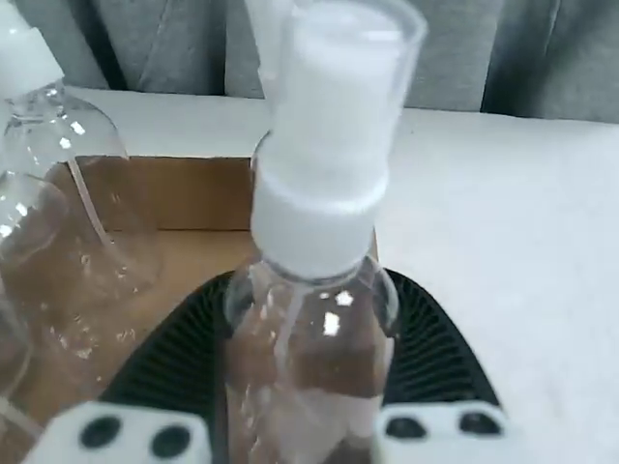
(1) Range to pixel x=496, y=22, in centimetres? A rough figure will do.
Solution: 27 centimetres
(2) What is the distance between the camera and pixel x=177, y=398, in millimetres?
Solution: 84 millimetres
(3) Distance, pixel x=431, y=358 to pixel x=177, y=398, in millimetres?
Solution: 53 millimetres
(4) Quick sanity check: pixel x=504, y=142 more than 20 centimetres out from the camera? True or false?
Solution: True
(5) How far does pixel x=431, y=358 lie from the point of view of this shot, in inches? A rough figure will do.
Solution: 4 inches
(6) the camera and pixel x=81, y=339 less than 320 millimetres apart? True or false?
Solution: True
